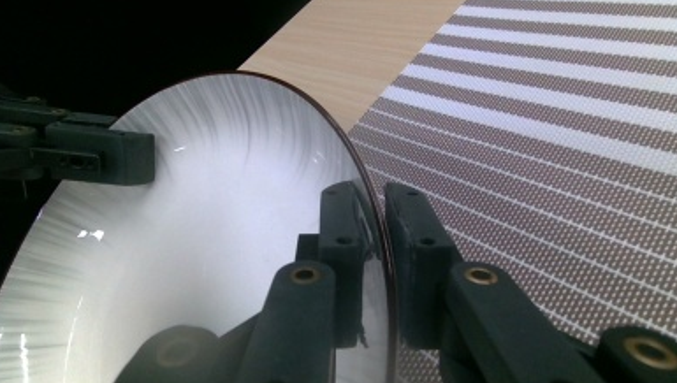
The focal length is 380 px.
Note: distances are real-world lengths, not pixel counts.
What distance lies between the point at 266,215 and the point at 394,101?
12.0cm

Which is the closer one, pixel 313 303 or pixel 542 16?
pixel 313 303

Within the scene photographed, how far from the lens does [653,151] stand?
0.528 ft

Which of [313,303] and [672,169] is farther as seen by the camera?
[672,169]

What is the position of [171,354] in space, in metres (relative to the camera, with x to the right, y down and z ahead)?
(-0.024, 0.023, 0.054)

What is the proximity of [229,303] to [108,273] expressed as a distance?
63mm

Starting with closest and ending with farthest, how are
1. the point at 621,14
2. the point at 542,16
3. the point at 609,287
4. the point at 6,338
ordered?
the point at 609,287
the point at 6,338
the point at 621,14
the point at 542,16

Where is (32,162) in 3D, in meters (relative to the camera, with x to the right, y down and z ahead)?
(-0.124, -0.012, 0.152)

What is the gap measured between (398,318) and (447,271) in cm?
1.7

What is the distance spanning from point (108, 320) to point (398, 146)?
0.544 ft

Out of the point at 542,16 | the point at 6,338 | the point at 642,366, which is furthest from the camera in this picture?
the point at 542,16

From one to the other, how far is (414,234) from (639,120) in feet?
0.515

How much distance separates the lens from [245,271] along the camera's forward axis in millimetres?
165

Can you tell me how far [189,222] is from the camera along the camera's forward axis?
0.574 feet

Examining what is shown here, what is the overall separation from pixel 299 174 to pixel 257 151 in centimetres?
2.8

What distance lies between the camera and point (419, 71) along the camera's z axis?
247 mm

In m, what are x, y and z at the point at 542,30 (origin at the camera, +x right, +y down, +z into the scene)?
(0.123, -0.097, 0.229)

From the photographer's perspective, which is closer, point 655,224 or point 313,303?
point 313,303

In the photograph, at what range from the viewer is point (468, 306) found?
0.203 feet

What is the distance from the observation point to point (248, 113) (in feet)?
0.521

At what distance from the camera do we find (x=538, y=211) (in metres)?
0.163

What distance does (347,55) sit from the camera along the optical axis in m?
0.288

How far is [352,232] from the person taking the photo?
0.264 feet
